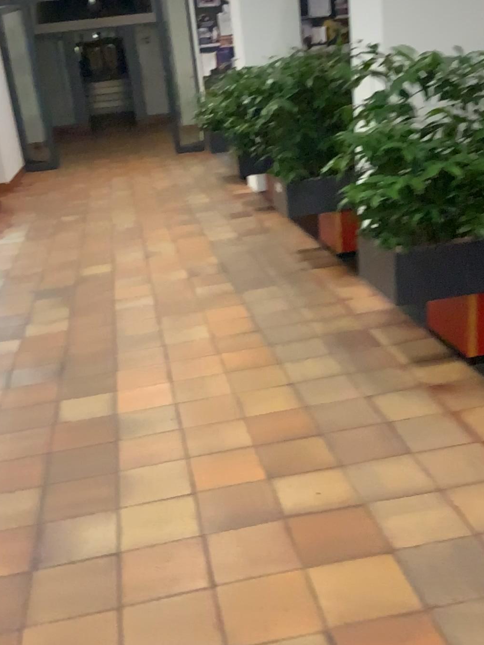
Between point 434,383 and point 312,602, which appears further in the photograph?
point 434,383

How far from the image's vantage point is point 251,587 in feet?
6.56

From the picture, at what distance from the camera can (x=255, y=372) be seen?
336 centimetres

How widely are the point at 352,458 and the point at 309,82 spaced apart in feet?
9.56

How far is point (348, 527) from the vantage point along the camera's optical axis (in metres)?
2.20

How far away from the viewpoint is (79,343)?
4.01m

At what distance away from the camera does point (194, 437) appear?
9.33 feet

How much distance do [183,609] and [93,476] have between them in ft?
2.71

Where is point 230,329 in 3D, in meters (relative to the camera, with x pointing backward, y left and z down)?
(-3.94, 0.06, 0.04)

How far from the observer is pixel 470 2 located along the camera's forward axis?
12.1 ft

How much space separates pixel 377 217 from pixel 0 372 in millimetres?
1967

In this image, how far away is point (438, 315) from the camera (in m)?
3.43

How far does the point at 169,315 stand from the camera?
4.27m

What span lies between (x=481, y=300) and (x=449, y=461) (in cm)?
91

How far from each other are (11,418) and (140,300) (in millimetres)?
1514

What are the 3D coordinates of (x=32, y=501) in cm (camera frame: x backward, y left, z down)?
(-255, 70, 60)

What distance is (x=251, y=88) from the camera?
4860 millimetres

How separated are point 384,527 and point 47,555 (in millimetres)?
1000

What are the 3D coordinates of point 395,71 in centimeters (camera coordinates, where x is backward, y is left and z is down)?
(-328, -65, -106)
